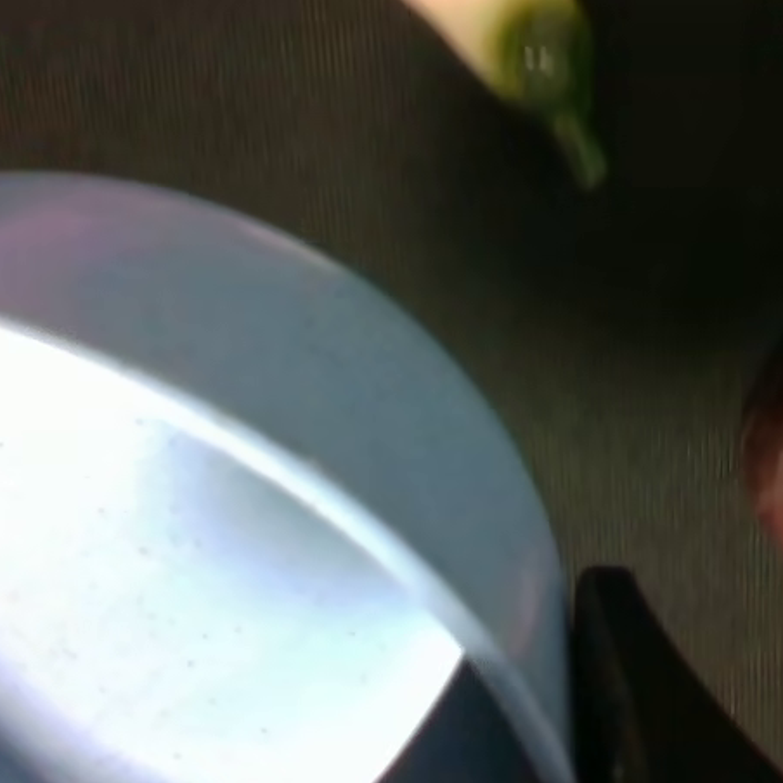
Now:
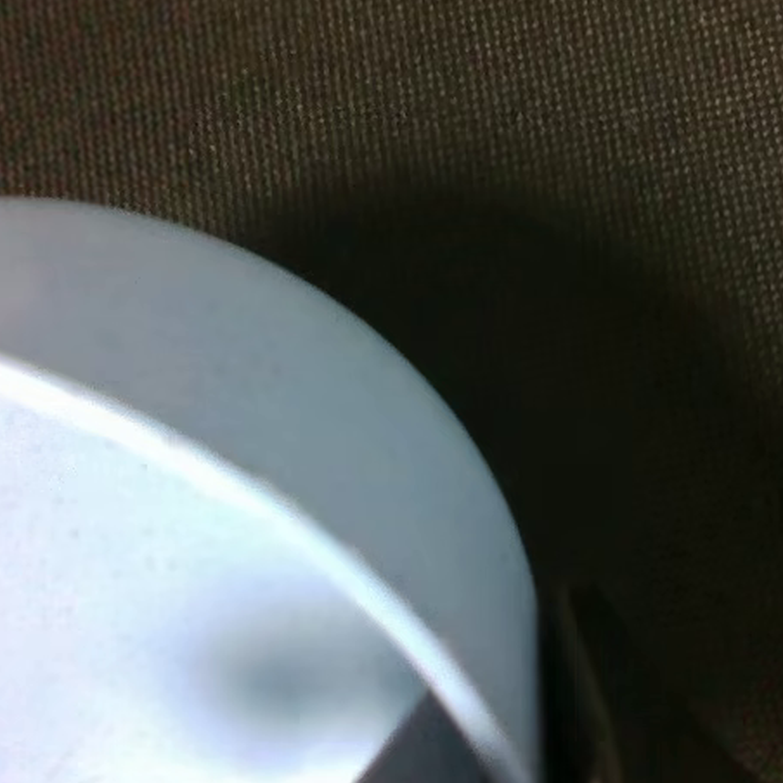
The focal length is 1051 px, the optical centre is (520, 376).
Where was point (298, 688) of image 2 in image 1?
out of view
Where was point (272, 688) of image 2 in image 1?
out of view
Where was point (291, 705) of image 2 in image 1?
out of view
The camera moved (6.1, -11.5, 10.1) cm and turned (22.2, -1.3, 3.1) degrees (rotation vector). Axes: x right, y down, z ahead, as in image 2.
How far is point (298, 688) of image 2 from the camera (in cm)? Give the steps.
Match in image 1: out of view, so can't triangulate
Depth by eye: about 14.2 cm
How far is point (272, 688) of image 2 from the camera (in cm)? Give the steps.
Match in image 1: out of view, so can't triangulate
Depth by eye: about 14.3 cm
